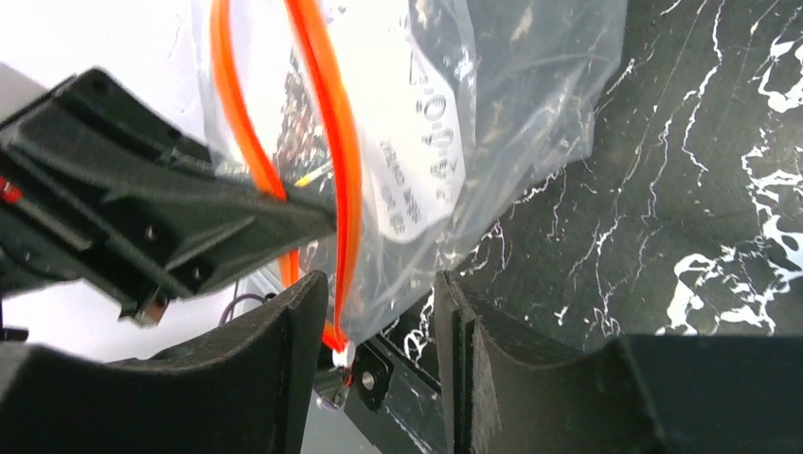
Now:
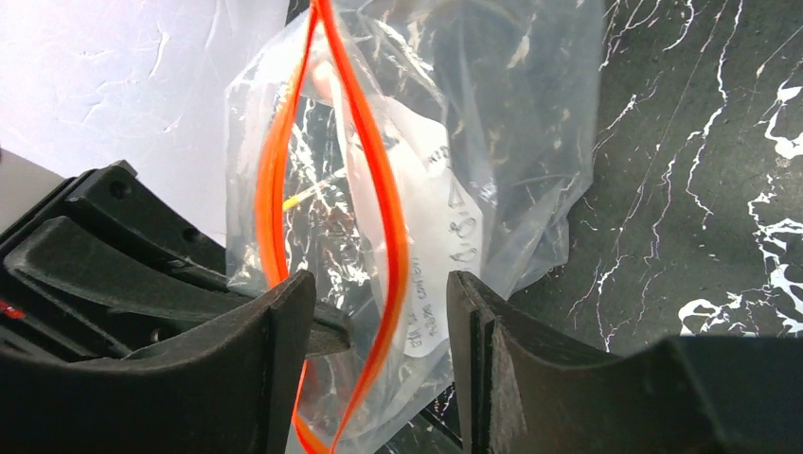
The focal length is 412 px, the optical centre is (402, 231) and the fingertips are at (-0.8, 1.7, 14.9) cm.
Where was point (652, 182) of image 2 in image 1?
[650, 142]
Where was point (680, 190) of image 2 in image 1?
[676, 149]
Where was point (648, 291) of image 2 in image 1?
[645, 249]
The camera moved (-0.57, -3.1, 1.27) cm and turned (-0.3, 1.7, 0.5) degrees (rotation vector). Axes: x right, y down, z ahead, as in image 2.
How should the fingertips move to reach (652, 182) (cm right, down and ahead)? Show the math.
Same point in image 1: (650, 142)
Lens distortion: small
Without the rotation = (650, 142) rotated by (0.3, -1.7, -0.5) degrees = (633, 139)
Parallax in y = 139 - 182 = -43 px
Pixels from centre = 139 - 231 = -92 px
Depth = (focal length * move down - pixels from centre * move ahead) / parallax = (412 * (-3.1) - (-92) * 1.27) / (-43) = (-1277.2 - (-116.84)) / (-43) = -1160.36 / (-43) = 27.0 cm
Right of the camera ~ 16.6 cm
Down from the camera ~ -3.3 cm
Offset = (right, down, depth) - fingertips = (16.6, -3.3, 27.0) - (-0.8, 1.7, 14.9) = (17.4, -5.0, 12.1) cm
Between the fingers? no
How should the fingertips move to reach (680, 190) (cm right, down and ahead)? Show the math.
Same point in image 1: (676, 149)
Lens distortion: small
Without the rotation = (676, 149) rotated by (0.3, -1.7, -0.5) degrees = (658, 146)
Parallax in y = 146 - 190 = -44 px
Pixels from centre = 146 - 231 = -85 px
Depth = (focal length * move down - pixels from centre * move ahead) / parallax = (412 * (-3.1) - (-85) * 1.27) / (-44) = (-1277.2 - (-107.95)) / (-44) = -1169.25 / (-44) = 26.6 cm
Right of the camera ~ 18.2 cm
Down from the camera ~ -2.7 cm
Offset = (right, down, depth) - fingertips = (18.2, -2.7, 26.6) - (-0.8, 1.7, 14.9) = (19.0, -4.4, 11.7) cm
Between the fingers? no
